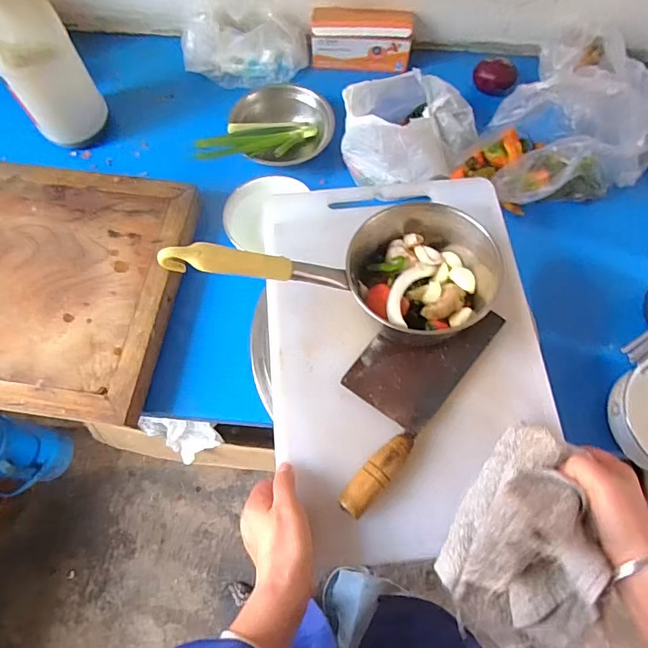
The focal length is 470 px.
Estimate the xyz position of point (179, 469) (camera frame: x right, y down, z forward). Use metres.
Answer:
(-0.400, 0.404, 1.305)

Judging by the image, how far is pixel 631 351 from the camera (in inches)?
22.99

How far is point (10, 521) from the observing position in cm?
123.6

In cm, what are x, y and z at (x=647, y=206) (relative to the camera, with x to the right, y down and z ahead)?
(52.6, -19.1, 75.4)

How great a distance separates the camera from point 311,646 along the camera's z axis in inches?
21.46

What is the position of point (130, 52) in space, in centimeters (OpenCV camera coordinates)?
(-36.6, -51.2, 88.9)

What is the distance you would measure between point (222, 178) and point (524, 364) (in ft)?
1.88

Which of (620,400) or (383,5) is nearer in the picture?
(620,400)

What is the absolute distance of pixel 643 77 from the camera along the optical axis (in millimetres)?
757

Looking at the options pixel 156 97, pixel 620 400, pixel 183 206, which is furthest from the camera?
pixel 156 97

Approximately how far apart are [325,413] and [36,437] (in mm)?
992

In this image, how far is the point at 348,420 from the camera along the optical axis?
20.15 inches

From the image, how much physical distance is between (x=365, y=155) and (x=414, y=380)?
14.88 inches

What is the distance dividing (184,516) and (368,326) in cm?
98.9

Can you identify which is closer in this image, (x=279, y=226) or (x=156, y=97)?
(x=279, y=226)

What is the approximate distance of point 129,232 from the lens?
0.70 metres

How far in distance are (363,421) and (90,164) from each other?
0.64 meters

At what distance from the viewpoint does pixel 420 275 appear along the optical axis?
530mm

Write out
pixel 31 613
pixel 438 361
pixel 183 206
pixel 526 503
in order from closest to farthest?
pixel 526 503, pixel 438 361, pixel 183 206, pixel 31 613

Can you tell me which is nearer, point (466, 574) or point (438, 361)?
point (466, 574)

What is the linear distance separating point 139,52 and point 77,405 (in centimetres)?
68.1

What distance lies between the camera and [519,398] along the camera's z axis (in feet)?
1.72

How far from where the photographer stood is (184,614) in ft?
3.89
